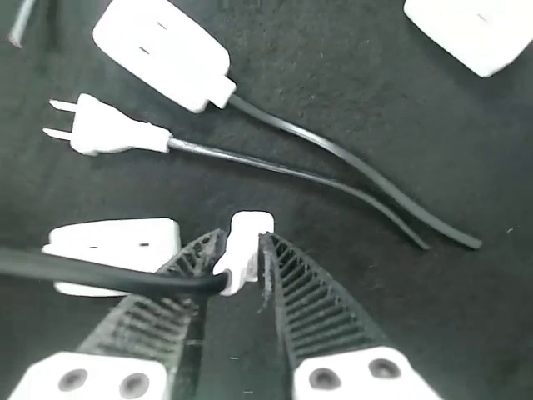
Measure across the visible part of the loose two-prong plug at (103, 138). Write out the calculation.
Actual size: about 2.3 cm
Edges: (96, 155), (116, 109)
Size in the image = sqrt((116 - 96)^2 + (155 - 109)^2) = 50 px
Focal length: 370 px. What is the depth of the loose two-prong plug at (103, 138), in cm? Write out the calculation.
Depth = focal length * actual size / size in the image = 370 * 2.3 / 50 = 17.0 cm
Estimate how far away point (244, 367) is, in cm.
17.0
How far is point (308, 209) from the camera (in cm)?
16.8
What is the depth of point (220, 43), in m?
0.165
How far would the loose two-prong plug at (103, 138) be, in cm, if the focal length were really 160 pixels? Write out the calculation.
Depth = focal length * actual size / size in the image = 160 * 2.3 / 50 = 7.4 cm
